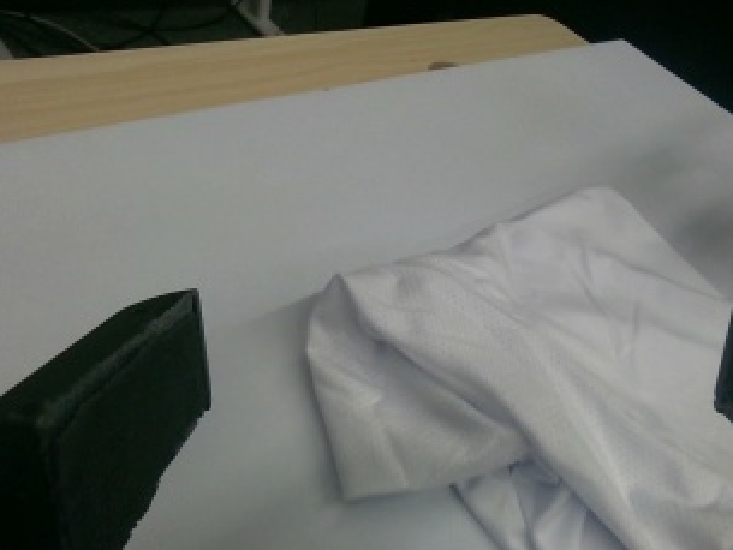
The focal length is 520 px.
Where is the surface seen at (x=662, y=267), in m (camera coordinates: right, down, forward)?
(0.173, -0.004, 0.289)

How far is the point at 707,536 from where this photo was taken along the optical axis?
165 millimetres

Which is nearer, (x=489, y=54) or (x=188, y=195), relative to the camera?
(x=188, y=195)

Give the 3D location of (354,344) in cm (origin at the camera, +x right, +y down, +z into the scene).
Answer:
(-0.4, 2.6, 19.4)

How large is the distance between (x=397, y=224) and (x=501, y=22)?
394mm

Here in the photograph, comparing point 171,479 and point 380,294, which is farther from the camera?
point 380,294

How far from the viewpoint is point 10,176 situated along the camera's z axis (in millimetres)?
229

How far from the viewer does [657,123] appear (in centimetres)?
41.6

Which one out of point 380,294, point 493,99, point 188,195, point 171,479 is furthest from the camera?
point 493,99

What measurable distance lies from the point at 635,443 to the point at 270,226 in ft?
0.576

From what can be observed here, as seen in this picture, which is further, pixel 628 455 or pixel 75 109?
pixel 75 109

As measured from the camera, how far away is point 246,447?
17.4cm

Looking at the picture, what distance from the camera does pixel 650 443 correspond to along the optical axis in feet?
0.604

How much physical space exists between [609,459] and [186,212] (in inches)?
7.82

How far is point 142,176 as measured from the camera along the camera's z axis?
0.246m

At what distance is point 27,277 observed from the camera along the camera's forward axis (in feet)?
0.659

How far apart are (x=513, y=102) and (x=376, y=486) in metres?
0.308

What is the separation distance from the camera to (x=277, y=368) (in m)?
0.195

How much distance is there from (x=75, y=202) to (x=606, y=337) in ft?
0.797

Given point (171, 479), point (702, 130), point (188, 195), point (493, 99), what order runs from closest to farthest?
point (171, 479)
point (188, 195)
point (493, 99)
point (702, 130)

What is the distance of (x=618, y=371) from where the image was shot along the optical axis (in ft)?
0.743

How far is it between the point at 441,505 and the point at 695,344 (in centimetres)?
16.8

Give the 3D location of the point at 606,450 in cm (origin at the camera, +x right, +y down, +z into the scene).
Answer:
(8.6, 6.3, 17.9)
